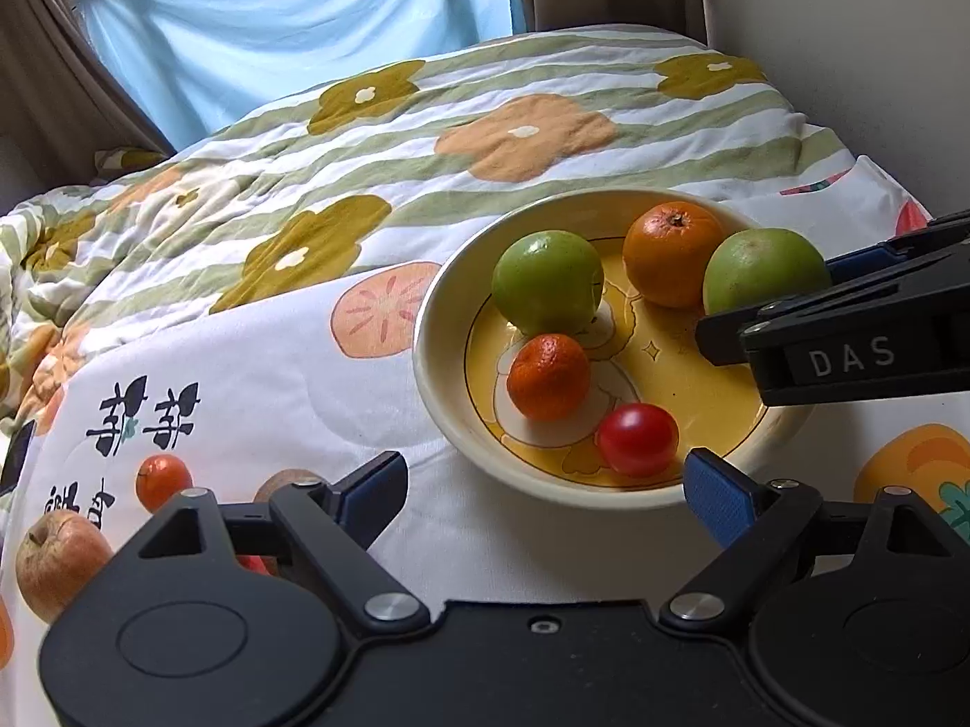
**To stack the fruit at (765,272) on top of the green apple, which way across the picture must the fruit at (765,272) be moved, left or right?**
left

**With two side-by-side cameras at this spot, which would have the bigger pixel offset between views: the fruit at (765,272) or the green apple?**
the fruit

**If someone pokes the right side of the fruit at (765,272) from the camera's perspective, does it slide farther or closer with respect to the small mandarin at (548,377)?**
closer

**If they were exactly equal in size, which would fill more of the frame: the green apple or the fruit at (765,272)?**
the fruit

